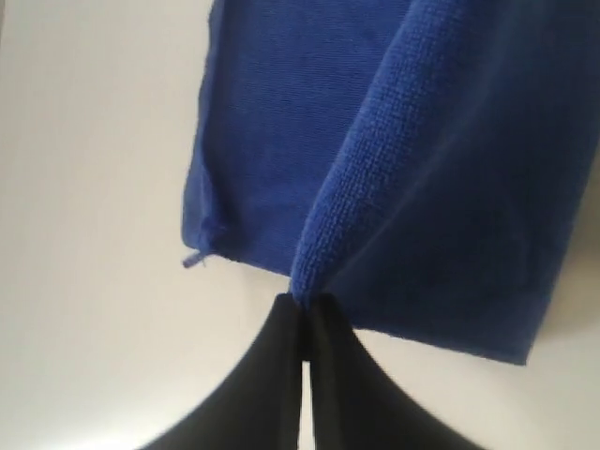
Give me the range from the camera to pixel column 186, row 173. 312 mm
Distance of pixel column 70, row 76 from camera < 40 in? yes
